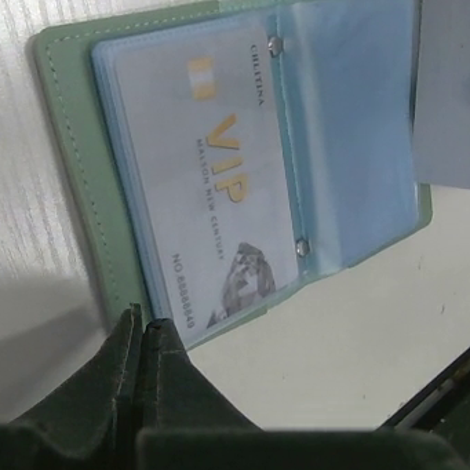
Operator: Ignore everything else; how wide is the card holder at (339, 83) in centimetres? Answer in JSON.
Robot: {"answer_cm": 9.8}
Operator: Figure out the length of the pale VIP card at (197, 98). Measure in centimetres. Answer in JSON.
Robot: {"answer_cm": 8.9}
